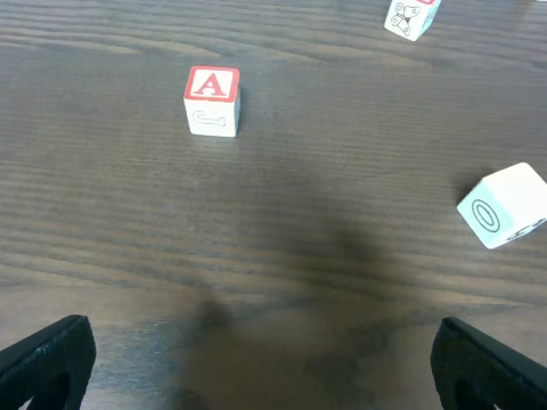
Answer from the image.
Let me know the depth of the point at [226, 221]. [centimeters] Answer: roughly 20.8 centimeters
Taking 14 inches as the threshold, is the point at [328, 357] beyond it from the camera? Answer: no
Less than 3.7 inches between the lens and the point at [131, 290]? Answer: no
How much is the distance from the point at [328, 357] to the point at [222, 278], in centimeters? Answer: roughly 6.4 centimeters
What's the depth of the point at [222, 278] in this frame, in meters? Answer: roughly 0.191 meters
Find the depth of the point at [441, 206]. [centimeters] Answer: roughly 22.0 centimeters
